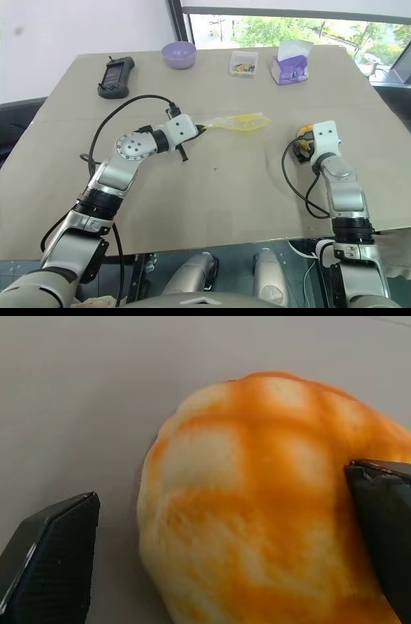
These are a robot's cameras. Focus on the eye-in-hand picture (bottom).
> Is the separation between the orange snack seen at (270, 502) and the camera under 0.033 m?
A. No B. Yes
A. No
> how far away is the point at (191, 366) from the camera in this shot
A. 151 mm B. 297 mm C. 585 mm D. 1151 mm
A. 151 mm
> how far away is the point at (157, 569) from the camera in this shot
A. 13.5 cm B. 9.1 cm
B. 9.1 cm
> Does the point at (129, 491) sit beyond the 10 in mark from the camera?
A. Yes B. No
B. No
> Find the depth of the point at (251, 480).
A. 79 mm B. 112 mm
A. 79 mm
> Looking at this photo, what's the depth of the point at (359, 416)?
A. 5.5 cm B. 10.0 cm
B. 10.0 cm
